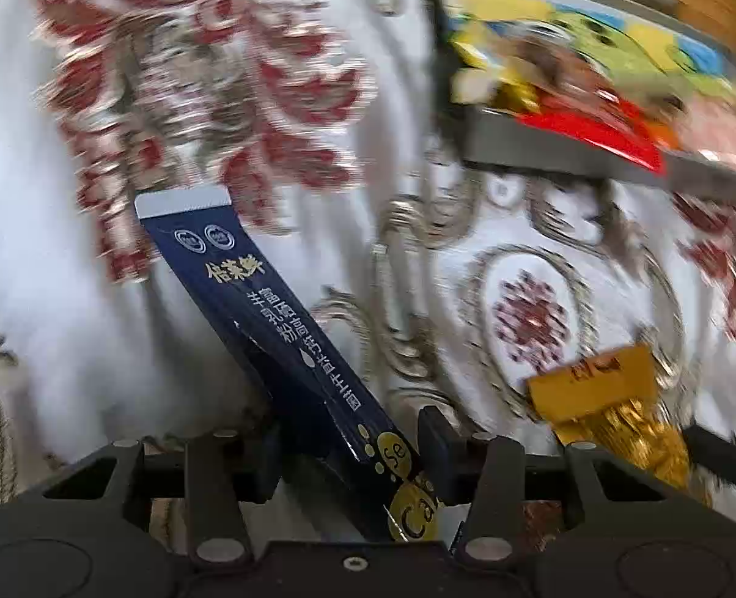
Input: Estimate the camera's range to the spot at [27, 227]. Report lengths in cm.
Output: ~12.9 centimeters
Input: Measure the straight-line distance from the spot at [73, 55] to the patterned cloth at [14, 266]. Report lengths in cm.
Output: ~8.5 centimeters
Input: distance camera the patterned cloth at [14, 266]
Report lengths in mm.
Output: ~125 millimeters
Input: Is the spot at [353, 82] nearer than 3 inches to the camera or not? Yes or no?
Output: no
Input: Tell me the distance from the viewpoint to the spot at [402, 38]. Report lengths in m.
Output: ~0.219 meters
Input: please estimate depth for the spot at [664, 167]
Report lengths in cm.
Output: ~21.3 centimeters
